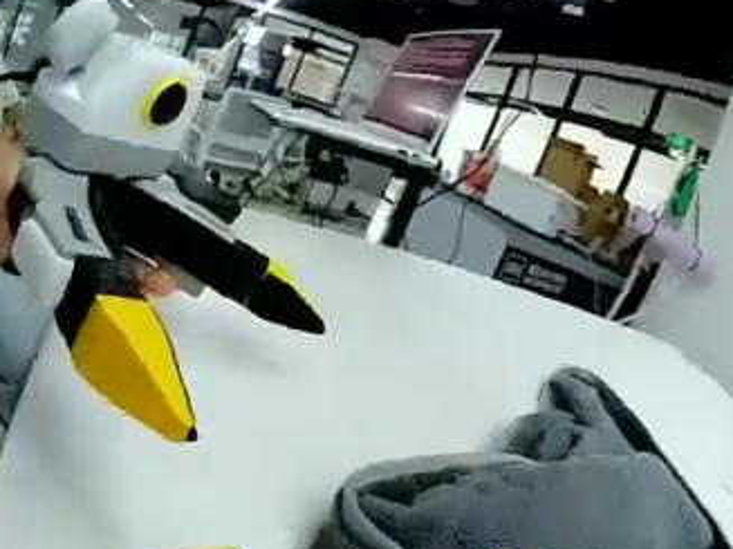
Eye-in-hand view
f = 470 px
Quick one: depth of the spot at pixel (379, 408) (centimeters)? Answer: 26.7 cm
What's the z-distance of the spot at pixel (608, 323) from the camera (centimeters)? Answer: 85.8 cm
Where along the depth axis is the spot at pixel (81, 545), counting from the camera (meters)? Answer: 0.113 m
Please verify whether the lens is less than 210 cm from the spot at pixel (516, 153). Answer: no
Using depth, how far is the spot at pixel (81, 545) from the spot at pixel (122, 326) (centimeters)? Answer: 7.5 cm
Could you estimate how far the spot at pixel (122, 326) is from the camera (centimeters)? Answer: 12.5 cm
